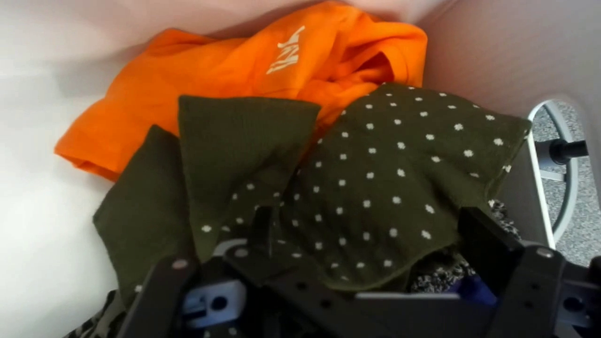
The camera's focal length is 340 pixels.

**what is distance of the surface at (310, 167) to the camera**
~189 mm

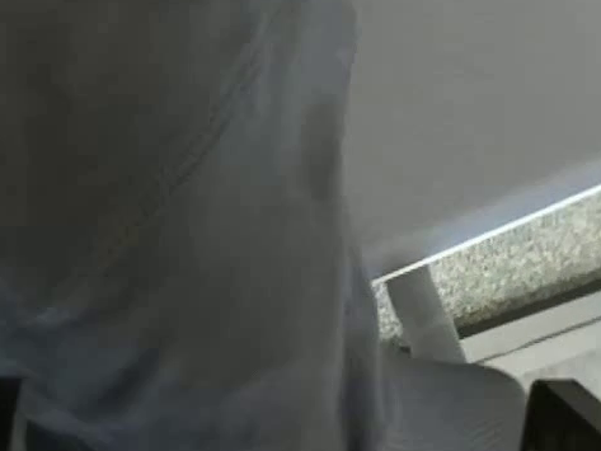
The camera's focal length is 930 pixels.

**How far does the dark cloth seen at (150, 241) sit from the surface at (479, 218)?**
~519 mm

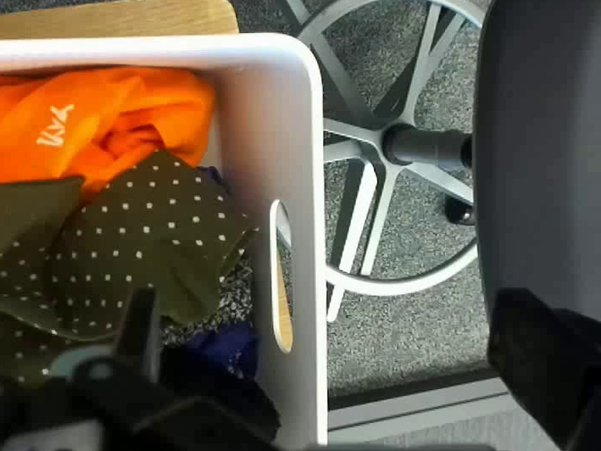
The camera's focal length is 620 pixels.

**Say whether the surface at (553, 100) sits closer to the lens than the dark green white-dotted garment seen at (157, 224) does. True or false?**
False

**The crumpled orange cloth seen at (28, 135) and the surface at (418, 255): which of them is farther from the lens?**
The surface at (418, 255)

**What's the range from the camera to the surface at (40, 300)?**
~366 mm

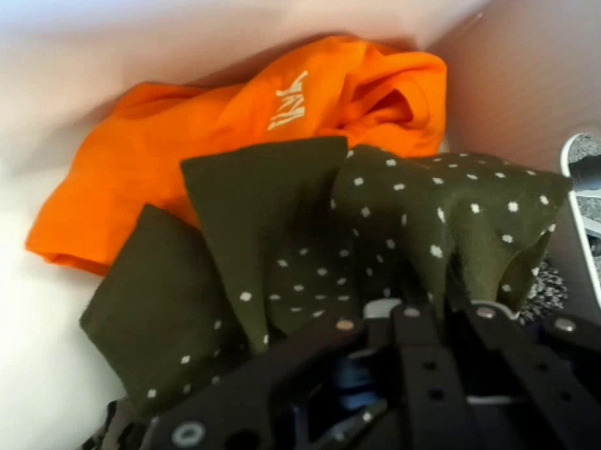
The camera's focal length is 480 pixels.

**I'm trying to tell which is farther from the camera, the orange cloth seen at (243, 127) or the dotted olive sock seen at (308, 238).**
The orange cloth

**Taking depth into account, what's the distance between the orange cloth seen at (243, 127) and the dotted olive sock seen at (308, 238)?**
~85 mm

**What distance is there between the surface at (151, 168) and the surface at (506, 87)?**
~192 mm

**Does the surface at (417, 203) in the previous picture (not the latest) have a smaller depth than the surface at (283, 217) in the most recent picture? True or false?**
False

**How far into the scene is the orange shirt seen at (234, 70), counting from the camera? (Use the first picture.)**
~197 mm

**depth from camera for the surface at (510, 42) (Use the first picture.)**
~195 mm

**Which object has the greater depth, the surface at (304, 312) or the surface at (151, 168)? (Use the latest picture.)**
The surface at (151, 168)

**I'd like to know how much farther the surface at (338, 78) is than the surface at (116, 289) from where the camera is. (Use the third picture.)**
~723 mm

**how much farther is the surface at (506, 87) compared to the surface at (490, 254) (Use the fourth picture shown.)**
~109 mm

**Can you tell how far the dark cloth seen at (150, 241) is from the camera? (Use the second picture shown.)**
~172 mm

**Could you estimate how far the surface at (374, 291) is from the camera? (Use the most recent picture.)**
~166 mm

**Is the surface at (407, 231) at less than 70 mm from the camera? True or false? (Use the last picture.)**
False

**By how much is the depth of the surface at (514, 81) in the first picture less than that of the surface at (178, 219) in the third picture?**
171 mm

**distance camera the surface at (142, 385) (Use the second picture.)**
~183 mm

